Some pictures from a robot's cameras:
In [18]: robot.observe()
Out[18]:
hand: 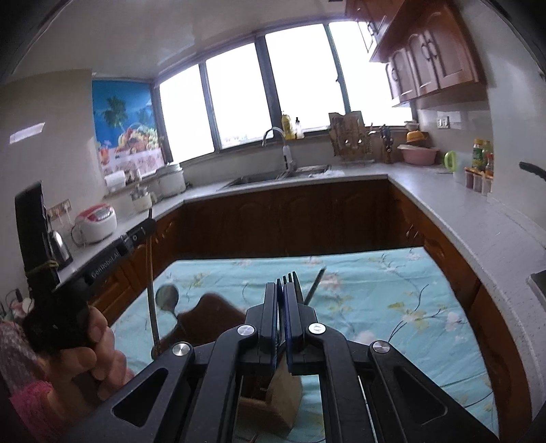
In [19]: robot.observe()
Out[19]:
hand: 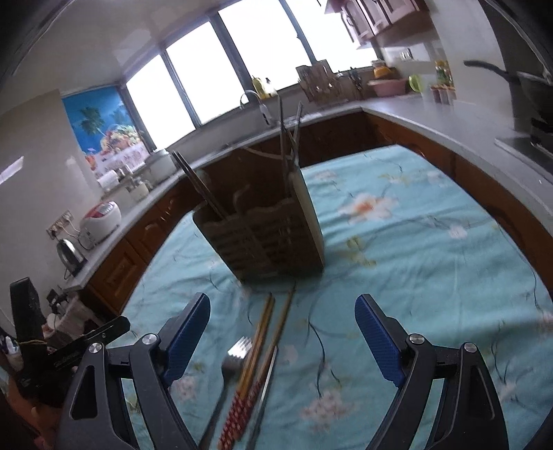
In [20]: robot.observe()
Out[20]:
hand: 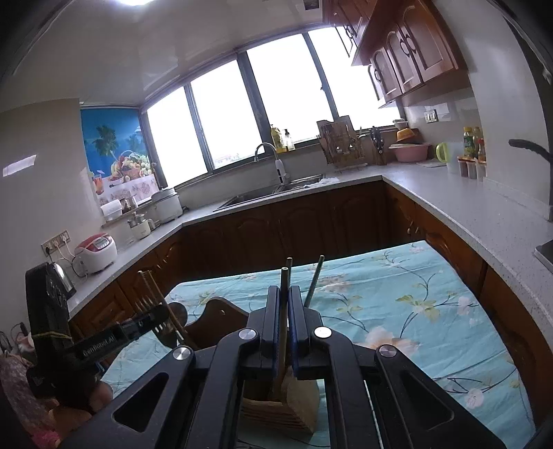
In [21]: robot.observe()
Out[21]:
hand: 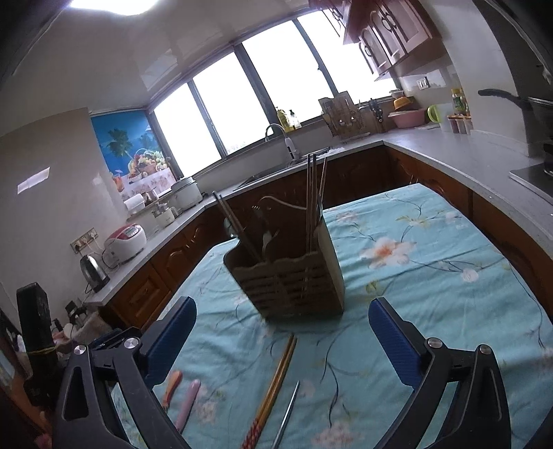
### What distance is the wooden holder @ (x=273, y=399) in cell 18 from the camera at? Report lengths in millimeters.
131

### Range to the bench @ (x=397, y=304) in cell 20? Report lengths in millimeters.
332

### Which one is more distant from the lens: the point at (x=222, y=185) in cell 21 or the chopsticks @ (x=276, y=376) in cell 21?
point at (x=222, y=185) in cell 21

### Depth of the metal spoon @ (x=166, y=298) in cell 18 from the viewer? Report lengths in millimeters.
215

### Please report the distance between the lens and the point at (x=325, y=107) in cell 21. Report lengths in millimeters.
1437

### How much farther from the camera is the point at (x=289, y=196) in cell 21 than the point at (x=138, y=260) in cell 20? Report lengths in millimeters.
415

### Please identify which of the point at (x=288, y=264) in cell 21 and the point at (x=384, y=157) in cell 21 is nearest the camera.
point at (x=288, y=264) in cell 21

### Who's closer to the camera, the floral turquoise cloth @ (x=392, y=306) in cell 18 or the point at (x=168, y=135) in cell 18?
floral turquoise cloth @ (x=392, y=306) in cell 18

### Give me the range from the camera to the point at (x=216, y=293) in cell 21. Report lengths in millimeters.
495

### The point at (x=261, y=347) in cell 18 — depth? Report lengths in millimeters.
73

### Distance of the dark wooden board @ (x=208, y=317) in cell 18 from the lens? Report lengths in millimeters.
198

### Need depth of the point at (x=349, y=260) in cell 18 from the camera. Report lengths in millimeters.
495

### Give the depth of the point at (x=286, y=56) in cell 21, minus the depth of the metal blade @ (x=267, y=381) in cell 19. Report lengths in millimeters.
1348

